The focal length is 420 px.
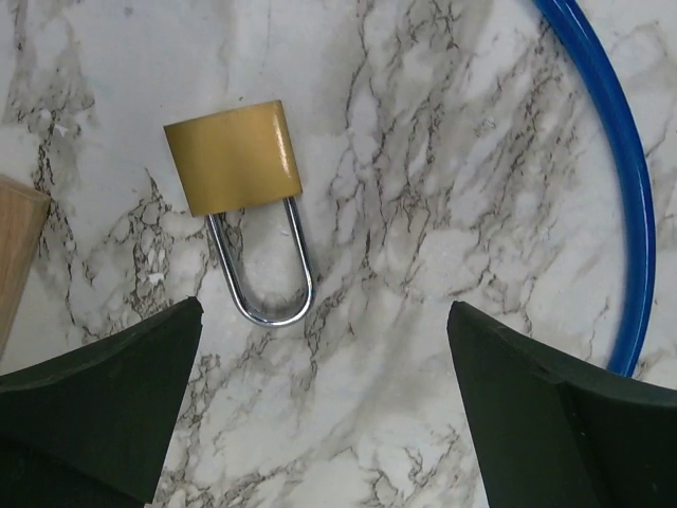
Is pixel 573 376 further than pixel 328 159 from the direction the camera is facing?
No

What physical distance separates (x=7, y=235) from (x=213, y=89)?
0.127 metres

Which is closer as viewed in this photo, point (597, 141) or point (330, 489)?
point (597, 141)

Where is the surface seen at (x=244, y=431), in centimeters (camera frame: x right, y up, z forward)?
(-6.1, -10.8, 25.9)

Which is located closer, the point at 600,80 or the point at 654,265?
the point at 600,80

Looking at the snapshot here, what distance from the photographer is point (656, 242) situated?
9.08 inches

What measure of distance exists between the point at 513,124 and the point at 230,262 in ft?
0.538

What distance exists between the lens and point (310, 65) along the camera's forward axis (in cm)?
19.9

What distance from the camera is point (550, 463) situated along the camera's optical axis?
7.9cm

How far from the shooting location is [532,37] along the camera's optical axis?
0.650 feet

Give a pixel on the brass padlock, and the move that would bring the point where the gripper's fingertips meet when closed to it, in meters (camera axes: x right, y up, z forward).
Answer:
(234, 157), offset (-0.044, 0.067, 0.045)

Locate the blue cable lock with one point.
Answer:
(637, 191)

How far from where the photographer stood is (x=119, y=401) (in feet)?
0.311

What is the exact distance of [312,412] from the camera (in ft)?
0.841

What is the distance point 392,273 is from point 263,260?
72 millimetres

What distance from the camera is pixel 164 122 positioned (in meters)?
0.204

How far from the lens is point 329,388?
252mm

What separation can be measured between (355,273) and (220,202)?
81 millimetres

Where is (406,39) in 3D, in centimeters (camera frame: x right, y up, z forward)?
(3.1, 10.5, 19.7)
